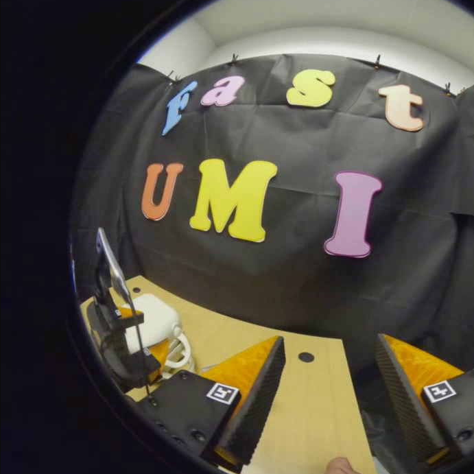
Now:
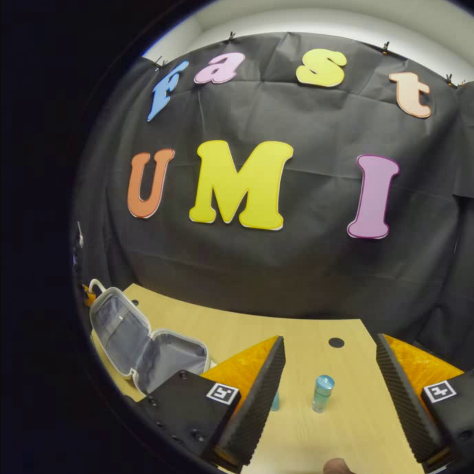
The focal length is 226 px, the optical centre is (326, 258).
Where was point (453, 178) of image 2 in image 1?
[450, 194]
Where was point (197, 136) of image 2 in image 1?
[201, 153]
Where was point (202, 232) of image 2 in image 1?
[199, 238]
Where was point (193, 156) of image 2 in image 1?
[196, 171]
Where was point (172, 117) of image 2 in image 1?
[182, 134]
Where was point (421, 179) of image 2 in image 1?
[410, 196]
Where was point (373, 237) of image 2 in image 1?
[353, 255]
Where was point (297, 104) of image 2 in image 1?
[286, 125]
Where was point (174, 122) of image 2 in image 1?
[183, 139]
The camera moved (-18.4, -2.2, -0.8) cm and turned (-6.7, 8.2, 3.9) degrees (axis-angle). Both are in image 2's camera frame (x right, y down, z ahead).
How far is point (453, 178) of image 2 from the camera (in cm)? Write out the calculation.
Same point in image 1: (450, 194)
Lens distortion: too large to triangulate
Estimated depth ≈ 80.8 cm
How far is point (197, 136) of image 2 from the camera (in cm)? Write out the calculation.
Same point in image 1: (201, 153)
Lens distortion: too large to triangulate
Estimated depth ≈ 58.0 cm
